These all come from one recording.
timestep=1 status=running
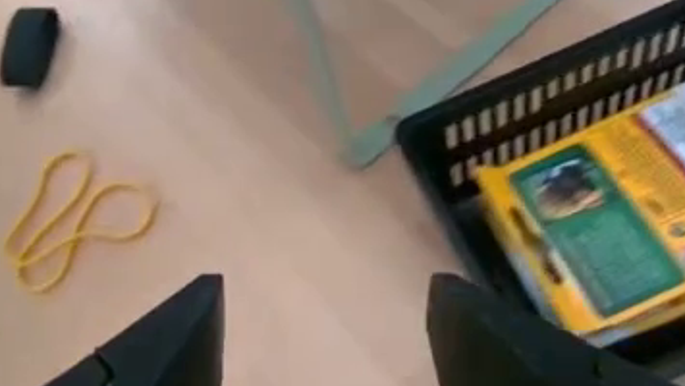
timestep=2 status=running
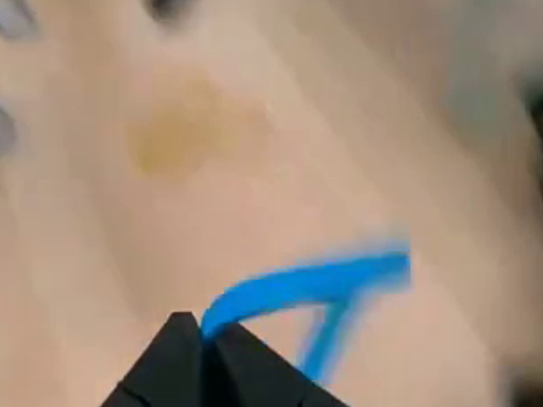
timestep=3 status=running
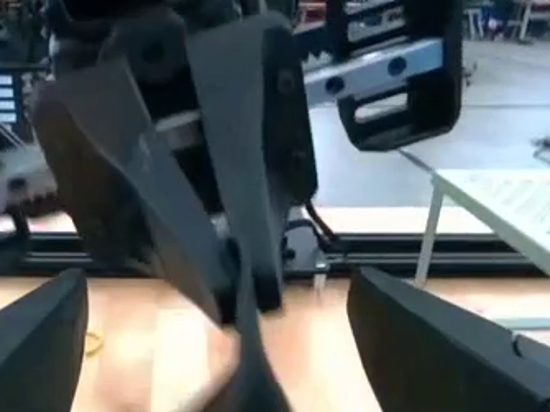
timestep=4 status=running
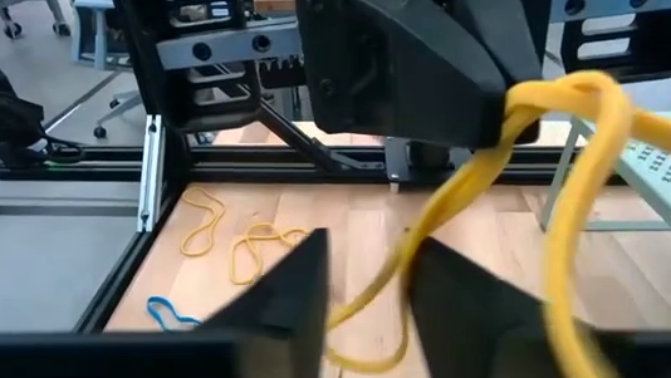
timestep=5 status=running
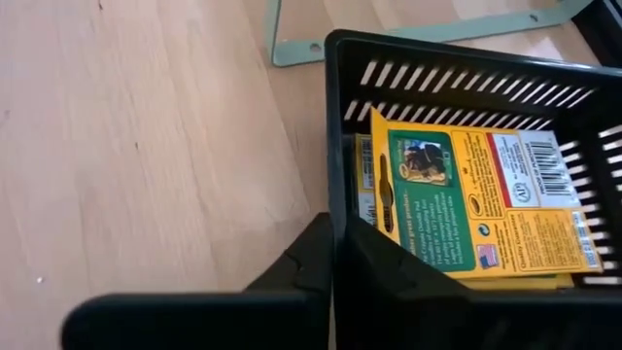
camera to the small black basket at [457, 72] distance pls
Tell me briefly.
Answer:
Roughly 13.1 cm.
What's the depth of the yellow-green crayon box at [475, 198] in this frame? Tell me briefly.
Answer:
Somewhere near 14.1 cm.
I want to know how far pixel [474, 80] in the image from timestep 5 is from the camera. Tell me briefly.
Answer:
Around 13.6 cm.
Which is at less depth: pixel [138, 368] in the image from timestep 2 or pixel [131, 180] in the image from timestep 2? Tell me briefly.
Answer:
I'd say pixel [138, 368] in the image from timestep 2.
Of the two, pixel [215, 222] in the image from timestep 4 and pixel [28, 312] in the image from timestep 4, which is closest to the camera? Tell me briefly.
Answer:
Looks like pixel [215, 222] in the image from timestep 4.
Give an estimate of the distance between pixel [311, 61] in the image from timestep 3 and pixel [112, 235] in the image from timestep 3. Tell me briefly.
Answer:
They're about 8.3 cm apart.
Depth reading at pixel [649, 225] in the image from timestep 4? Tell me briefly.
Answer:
It's roughly 49.6 cm from the lens.
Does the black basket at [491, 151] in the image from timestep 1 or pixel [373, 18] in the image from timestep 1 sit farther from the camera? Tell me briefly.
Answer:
I think pixel [373, 18] in the image from timestep 1.
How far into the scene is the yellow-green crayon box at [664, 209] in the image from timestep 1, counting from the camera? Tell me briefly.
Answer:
I'd say 23.6 cm.
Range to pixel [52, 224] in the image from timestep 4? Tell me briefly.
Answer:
178.5 cm or so.
